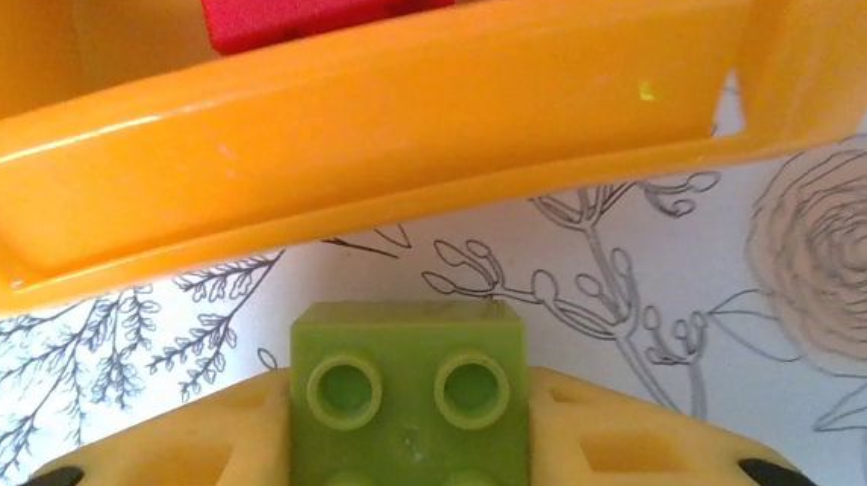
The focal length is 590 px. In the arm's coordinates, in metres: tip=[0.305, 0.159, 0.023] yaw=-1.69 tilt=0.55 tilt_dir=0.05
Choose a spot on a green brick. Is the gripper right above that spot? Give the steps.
Green brick: pixel (408, 417)
Going straight down, the gripper lands at: (407, 397)
Gap right in the picture ~ 0.002 m
Gap up in the picture ~ 0.002 m
Picture right, in the arm's axes = (cos(yaw), sin(yaw)) = (cos(-1.69), sin(-1.69)) = (-0.119, -0.993)
Picture up, in the arm's axes = (-sin(yaw), cos(yaw)) = (0.993, -0.119)
Move = gap right * picture right + gap up * picture up = 0.002 * (-0.119, -0.993) + 0.002 * (0.993, -0.119) = (0.002, -0.002) m
Goal = tip + move = (0.305, 0.159) + (0.002, -0.002) = (0.307, 0.157) m
Distance to move = sqrt(0.002**2 + (-0.002)**2) = 0.003 m
Lined up (within 0.02 m)? 0.003 < 0.02, so yes
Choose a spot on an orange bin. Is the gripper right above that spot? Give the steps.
Orange bin: pixel (367, 143)
Going straight down, the gripper lands at: (407, 397)
Gap right in the picture ~ -0.001 m
Gap up in the picture ~ 0.036 m
Picture right, in the arm's axes = (cos(yaw), sin(yaw)) = (cos(-1.69), sin(-1.69)) = (-0.119, -0.993)
Picture up, in the arm's axes = (-sin(yaw), cos(yaw)) = (0.993, -0.119)
Move = gap right * picture right + gap up * picture up = -0.001 * (-0.119, -0.993) + 0.036 * (0.993, -0.119) = (0.036, -0.003) m
Goal = tip + move = (0.305, 0.159) + (0.036, -0.003) = (0.341, 0.156) m
Distance to move = sqrt(0.036**2 + (-0.003)**2) = 0.036 m
Lined up (within 0.02 m)? 0.036 >= 0.02, so no
